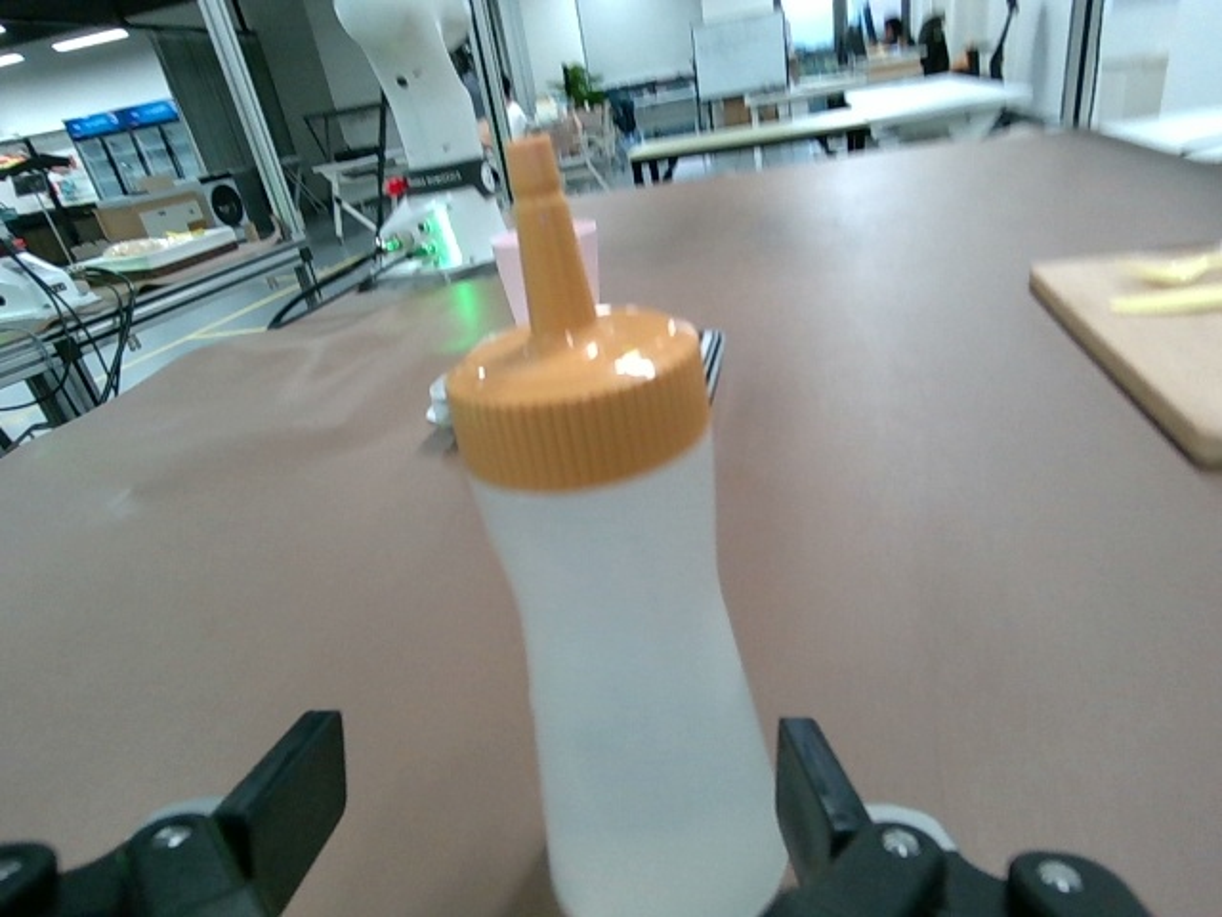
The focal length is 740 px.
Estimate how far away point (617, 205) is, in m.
1.430
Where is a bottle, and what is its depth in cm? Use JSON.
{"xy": [579, 409], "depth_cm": 12.4}
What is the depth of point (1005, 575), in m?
0.305
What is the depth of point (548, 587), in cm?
14.7
